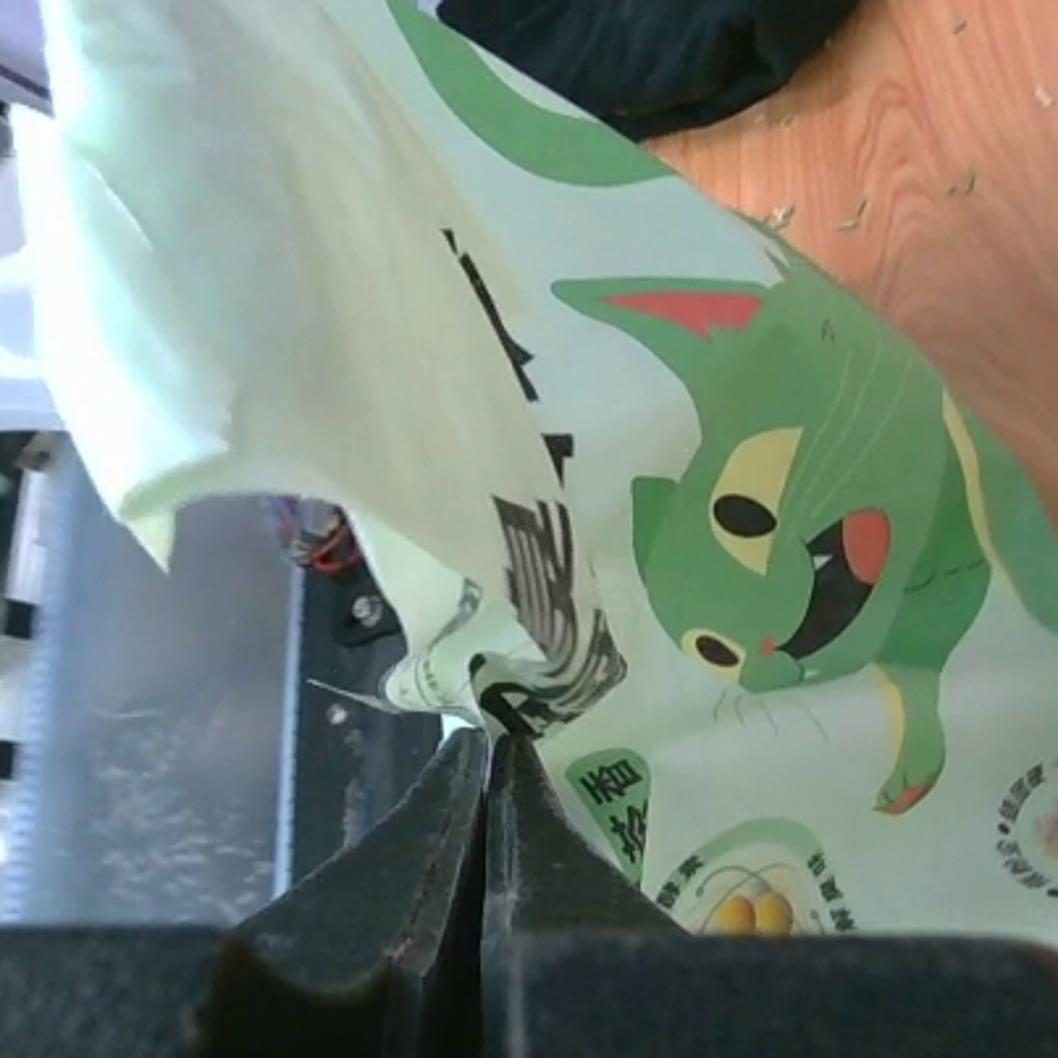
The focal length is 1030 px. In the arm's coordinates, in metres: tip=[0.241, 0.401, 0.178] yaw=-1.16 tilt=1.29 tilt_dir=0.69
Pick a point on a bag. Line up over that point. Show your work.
Bag: at (691, 536)
Going straight down, the gripper lands at: (954, 841)
Error right in the picture ≈ 0.018 m (as if seen from straight overhead; perspective puts the point's pixel left of the landing spot)
Error up in the picture ≈ 0.038 m
Picture right, in the arm's axes = (cos(yaw), sin(yaw)) = (cos(-1.16), sin(-1.16)) = (0.399, -0.917)
Picture up, in the arm's axes = (-sin(yaw), cos(yaw)) = (0.917, 0.399)
Move = error right * picture right + error up * picture up = 0.018 * (0.399, -0.917) + 0.038 * (0.917, 0.399) = (0.042, -0.001) m
New position = tip + move = (0.241, 0.401) + (0.042, -0.001) = (0.283, 0.400) m
Distance to move = sqrt(0.042^2 + (-0.001)^2) = 0.042 m
Lined up to begin with (within 0.02 m)? 0.042 >= 0.02, so no
